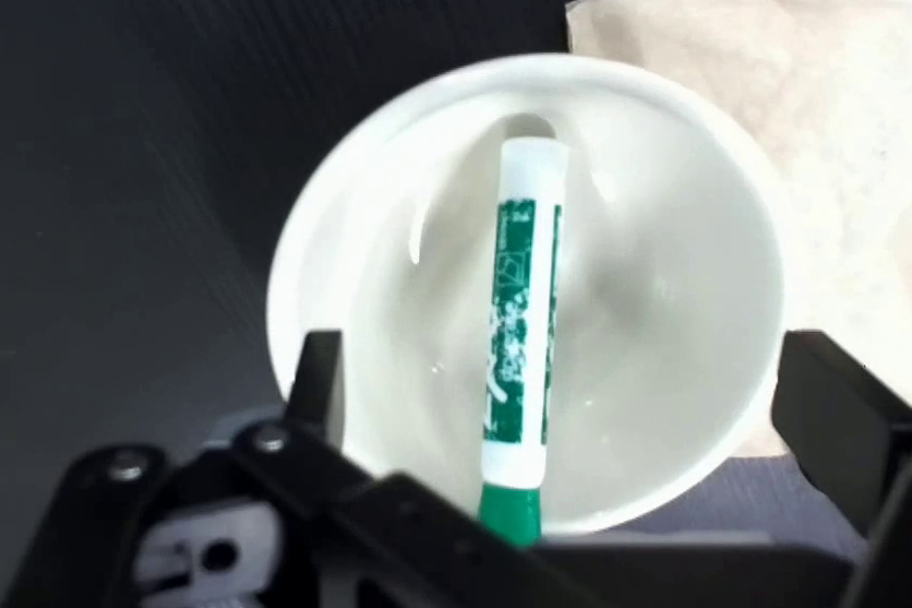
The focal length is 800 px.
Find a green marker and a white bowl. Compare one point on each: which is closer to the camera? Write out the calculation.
Green marker: pixel (534, 155), depth ≈ 20.3 cm
White bowl: pixel (669, 267), depth ≈ 23.0 cm
Depths: 20.3 < 23.0
Closer to the camera: green marker
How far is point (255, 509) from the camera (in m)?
0.109
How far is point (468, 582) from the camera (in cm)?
8.1
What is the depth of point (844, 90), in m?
0.229
